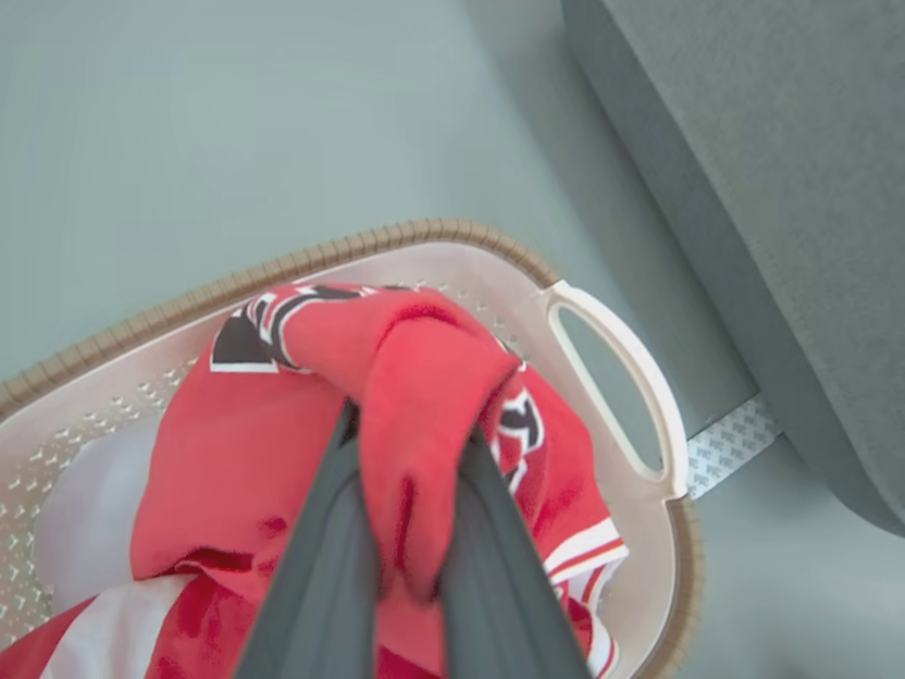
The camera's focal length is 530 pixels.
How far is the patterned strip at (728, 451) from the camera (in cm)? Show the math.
Physical span ≈ 4.5 cm
Endpoints: (710, 424), (740, 468)
Span in pixels = sqrt((740 - 710)^2 + (468 - 424)^2) = 53 px
Depth = focal length * physical span / span in pixels = 530 * 4.5 / 53 = 45.0 cm
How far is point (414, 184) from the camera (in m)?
0.446
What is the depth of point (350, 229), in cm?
41.8
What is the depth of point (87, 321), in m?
0.345
